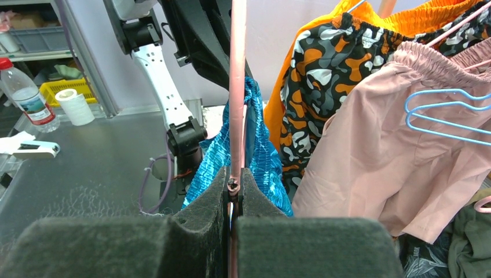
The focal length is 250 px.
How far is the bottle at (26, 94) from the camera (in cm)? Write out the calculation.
Actual size ≈ 6.7 cm
Opposite edges: (16, 103), (36, 86)
Size in the image = √((36 - 16)² + (103 - 86)²) = 26 px
Depth = focal length × actual size / size in the image = 250 × 6.7 / 26 = 64.4 cm
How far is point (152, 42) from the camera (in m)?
0.559
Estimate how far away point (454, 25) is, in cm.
39.8
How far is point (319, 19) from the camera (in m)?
0.407
